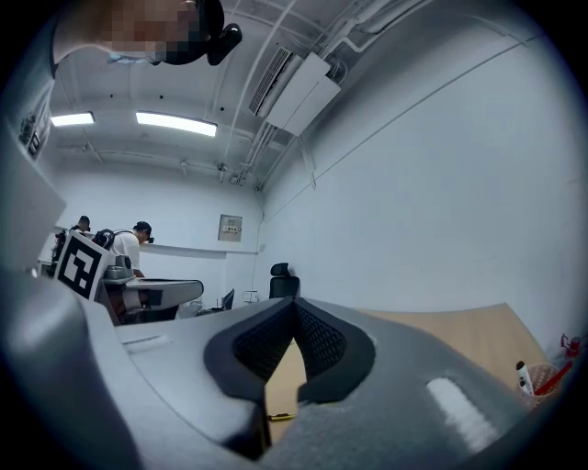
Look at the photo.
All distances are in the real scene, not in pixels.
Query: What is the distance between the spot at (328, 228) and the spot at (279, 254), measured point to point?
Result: 1010 millimeters
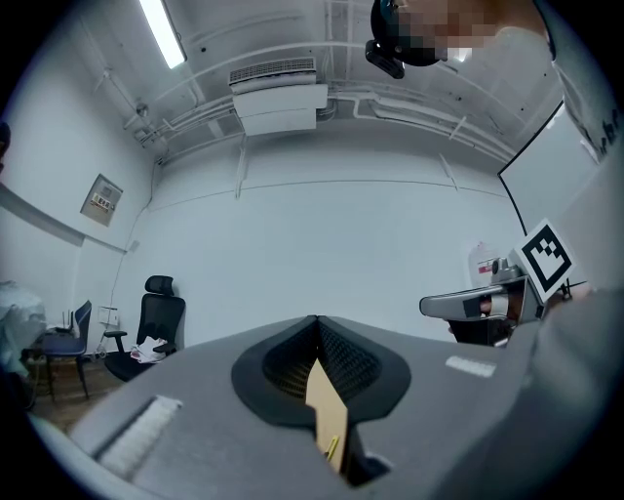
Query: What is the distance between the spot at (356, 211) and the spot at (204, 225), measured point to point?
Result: 1446 millimeters
